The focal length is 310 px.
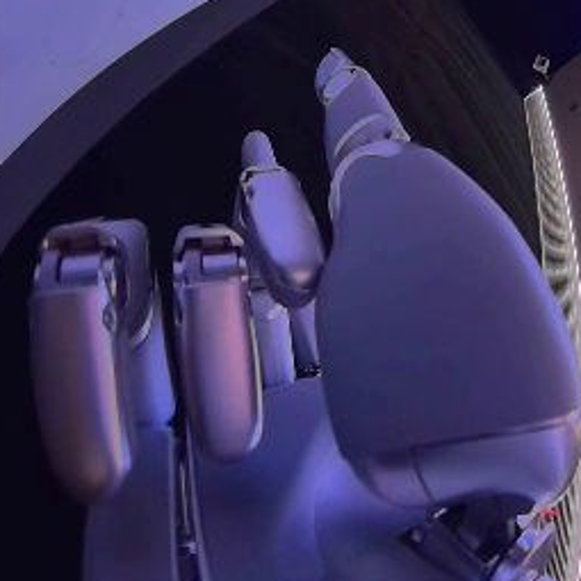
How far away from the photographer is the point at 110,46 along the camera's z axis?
0.18 metres

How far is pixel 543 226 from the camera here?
170.7cm

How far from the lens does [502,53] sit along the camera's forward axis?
5.859 ft

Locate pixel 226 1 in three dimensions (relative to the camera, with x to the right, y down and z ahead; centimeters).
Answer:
(-8.8, -26.7, 29.1)

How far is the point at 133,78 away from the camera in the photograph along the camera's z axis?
251 mm

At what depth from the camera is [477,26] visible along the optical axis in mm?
1680

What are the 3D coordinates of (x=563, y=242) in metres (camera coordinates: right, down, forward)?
(1.858, -0.153, 1.552)

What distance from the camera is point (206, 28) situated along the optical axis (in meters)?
0.30

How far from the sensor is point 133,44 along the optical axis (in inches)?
8.09

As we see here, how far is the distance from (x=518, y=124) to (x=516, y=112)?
3.69 inches

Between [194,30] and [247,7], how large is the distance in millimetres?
114

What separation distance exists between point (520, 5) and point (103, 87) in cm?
280.3

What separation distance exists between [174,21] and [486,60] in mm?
2325

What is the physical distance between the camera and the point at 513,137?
1666 mm

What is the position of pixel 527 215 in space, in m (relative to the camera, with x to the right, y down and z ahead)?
(1.565, -0.325, 1.608)

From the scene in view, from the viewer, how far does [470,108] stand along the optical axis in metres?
1.32
